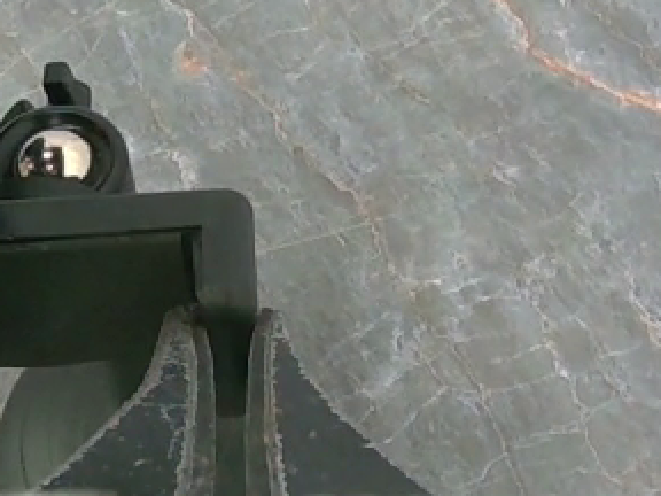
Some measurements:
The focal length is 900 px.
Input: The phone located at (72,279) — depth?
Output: Roughly 138 mm.
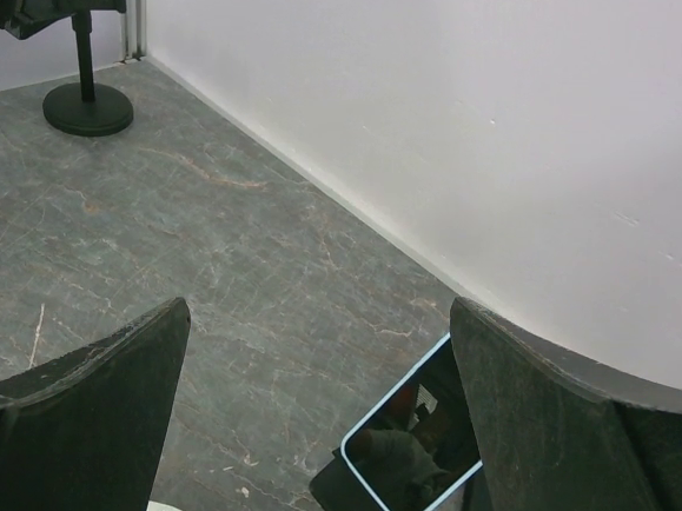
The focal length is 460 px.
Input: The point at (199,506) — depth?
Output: Roughly 355 mm.
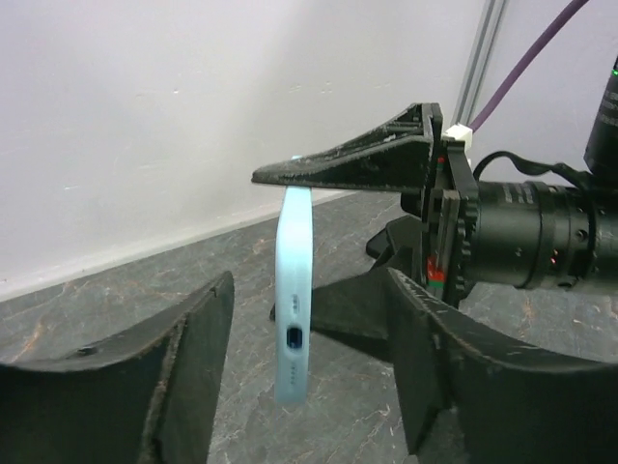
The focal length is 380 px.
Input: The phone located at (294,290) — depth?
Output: Roughly 124 mm.
